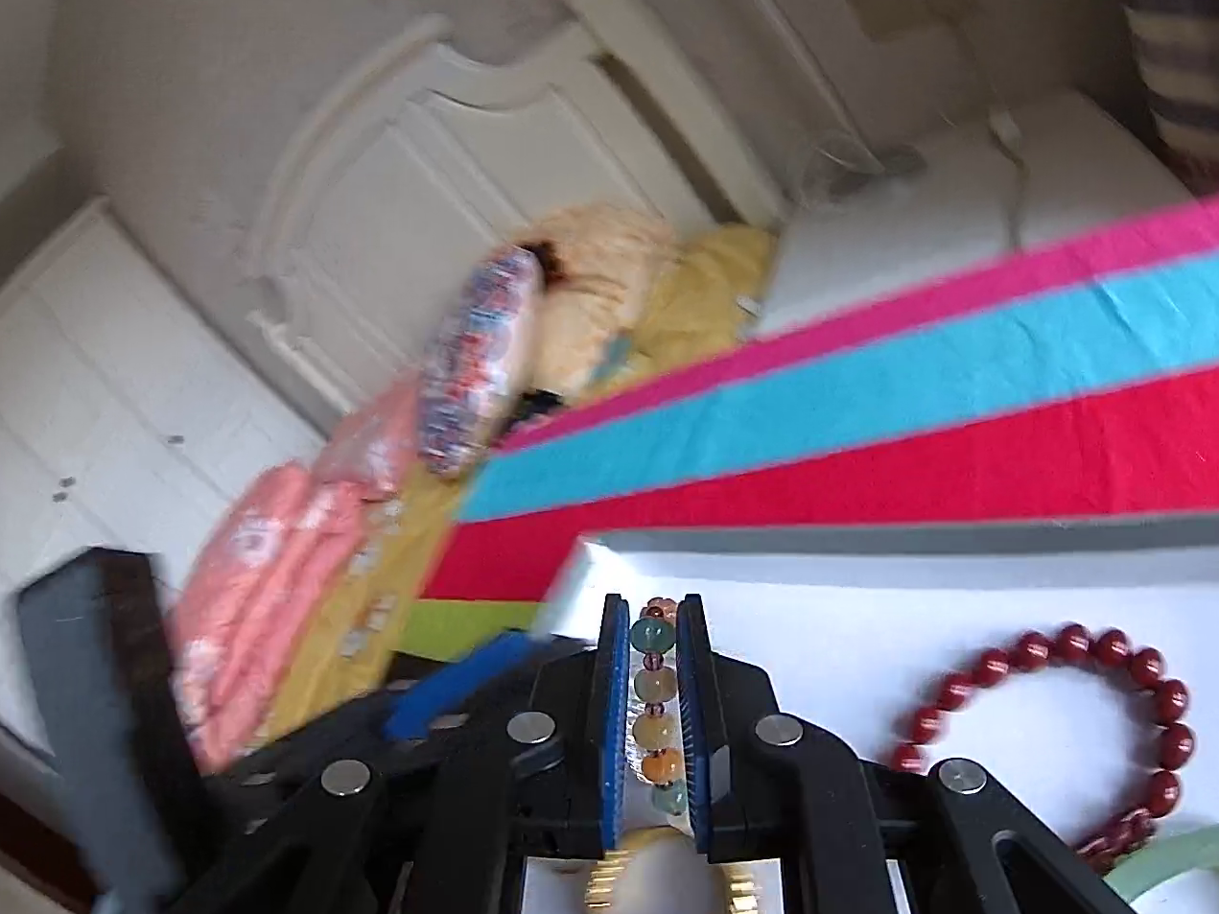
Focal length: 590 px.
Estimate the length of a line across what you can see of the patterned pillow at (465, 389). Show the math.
True span ≈ 36.6 cm
Edge pixels: (427, 467), (533, 255)
Apparent span = √((533 − 427)² + (467 − 255)²) = 237 px
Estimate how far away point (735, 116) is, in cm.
80.6
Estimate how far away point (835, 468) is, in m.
0.24
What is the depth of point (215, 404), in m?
1.78
